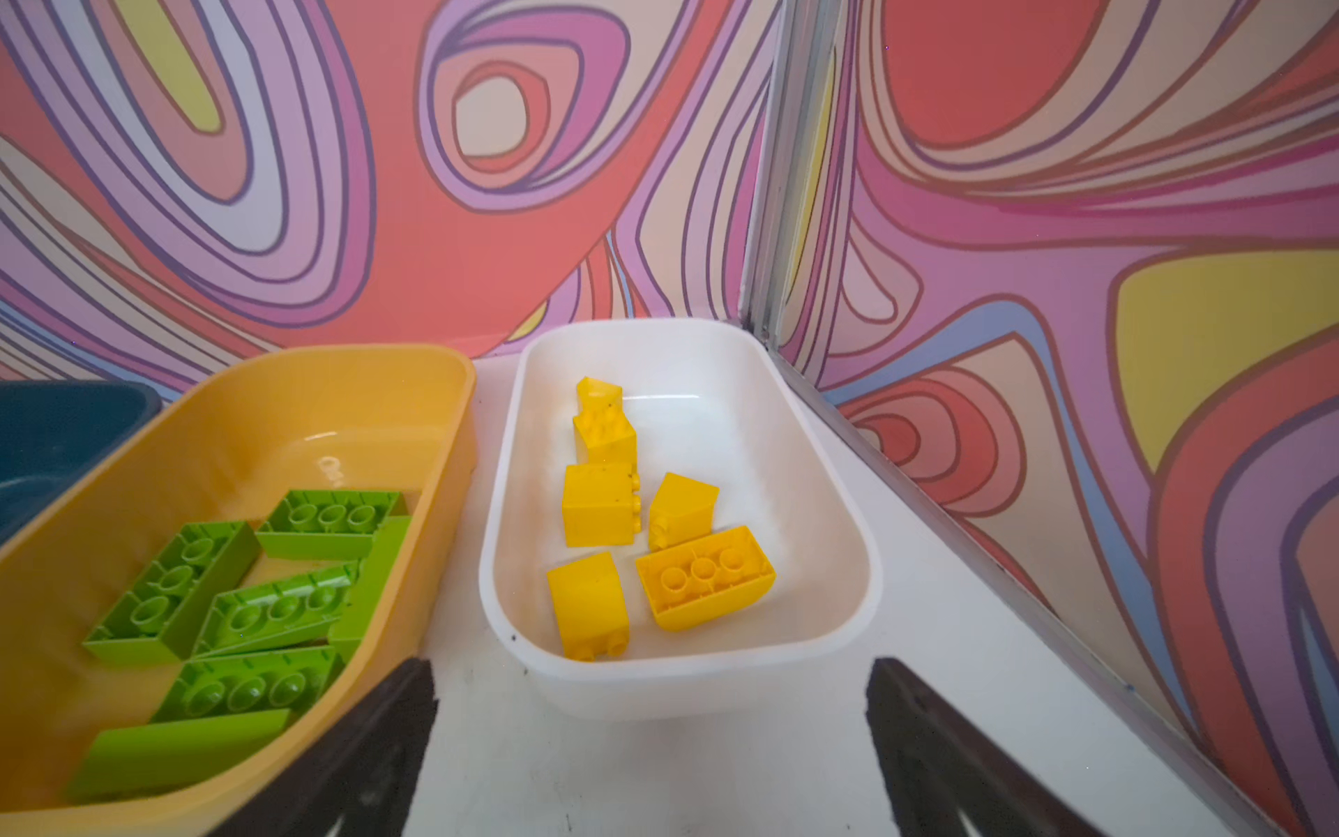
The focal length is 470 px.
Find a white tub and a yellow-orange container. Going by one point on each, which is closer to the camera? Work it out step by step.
White tub: pixel (713, 411), depth: about 36.6 cm
Yellow-orange container: pixel (341, 416), depth: about 32.8 cm
Compare the depths: 32.8 < 36.6
Closer: yellow-orange container
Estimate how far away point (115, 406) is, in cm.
28.3
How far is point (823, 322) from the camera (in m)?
0.460
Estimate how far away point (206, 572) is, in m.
0.227
